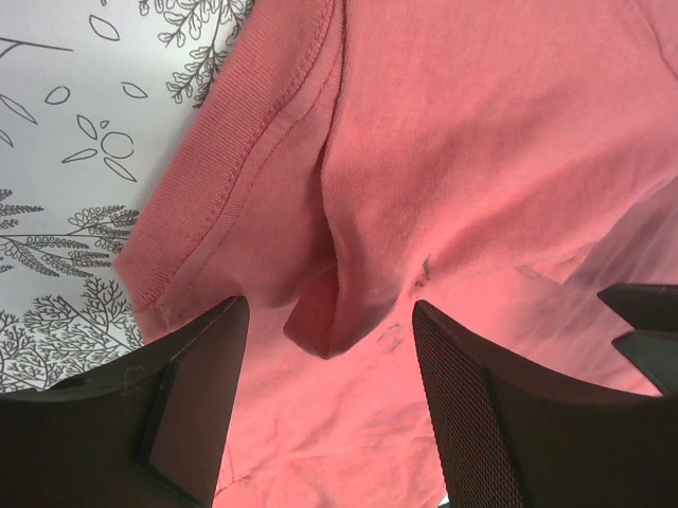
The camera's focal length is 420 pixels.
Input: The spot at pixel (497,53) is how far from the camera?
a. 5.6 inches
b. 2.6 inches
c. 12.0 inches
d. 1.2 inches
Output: a. 5.6 inches
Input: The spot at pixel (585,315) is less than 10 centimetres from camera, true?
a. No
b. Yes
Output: a. No
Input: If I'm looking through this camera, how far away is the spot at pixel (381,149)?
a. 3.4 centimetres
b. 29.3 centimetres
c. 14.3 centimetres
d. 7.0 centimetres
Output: c. 14.3 centimetres
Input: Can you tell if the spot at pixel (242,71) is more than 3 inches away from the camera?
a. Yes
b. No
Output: a. Yes
